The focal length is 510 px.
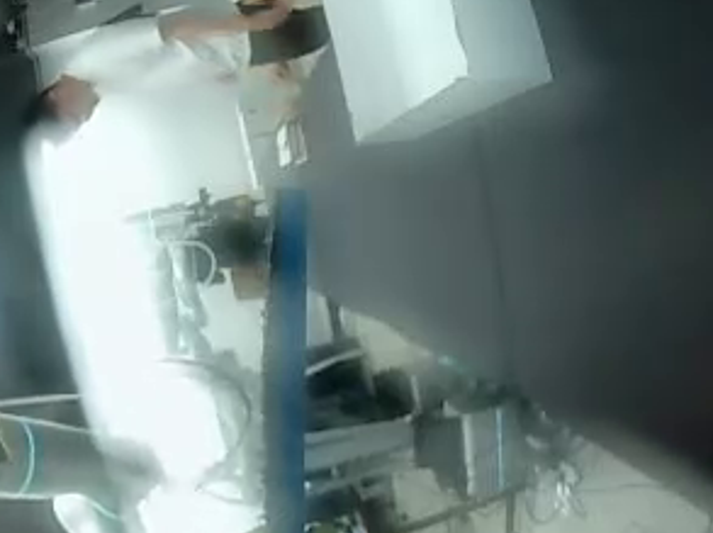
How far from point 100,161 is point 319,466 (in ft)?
11.57

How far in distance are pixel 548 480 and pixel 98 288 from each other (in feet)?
12.92

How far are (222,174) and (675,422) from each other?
14.713ft

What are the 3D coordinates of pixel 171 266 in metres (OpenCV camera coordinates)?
(-0.625, -0.010, 1.669)

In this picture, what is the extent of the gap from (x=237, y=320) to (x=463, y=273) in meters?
3.91

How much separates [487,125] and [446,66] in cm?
11.5

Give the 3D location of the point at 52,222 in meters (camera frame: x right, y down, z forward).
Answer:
(-2.733, -0.484, 4.094)

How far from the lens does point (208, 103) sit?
4495 millimetres

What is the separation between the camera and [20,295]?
3.99m

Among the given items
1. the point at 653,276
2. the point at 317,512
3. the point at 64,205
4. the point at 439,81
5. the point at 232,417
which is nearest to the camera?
the point at 653,276

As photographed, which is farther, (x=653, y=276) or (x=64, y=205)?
(x=64, y=205)

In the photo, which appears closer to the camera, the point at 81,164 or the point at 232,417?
the point at 232,417

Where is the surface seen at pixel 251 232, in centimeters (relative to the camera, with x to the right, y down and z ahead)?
(-82.8, -28.0, 404.4)

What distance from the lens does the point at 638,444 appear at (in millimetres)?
437

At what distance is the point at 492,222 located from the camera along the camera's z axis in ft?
2.15

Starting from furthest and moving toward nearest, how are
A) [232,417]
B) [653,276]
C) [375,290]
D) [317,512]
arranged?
1. [317,512]
2. [232,417]
3. [375,290]
4. [653,276]

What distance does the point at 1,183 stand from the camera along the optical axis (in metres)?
3.94

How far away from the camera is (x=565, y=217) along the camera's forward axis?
50.9 cm

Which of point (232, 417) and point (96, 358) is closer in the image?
point (232, 417)

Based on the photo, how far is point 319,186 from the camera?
5.122ft

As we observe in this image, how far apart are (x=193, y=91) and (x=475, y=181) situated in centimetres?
441.0

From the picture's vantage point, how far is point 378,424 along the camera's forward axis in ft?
7.45

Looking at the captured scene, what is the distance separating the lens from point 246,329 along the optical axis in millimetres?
4480
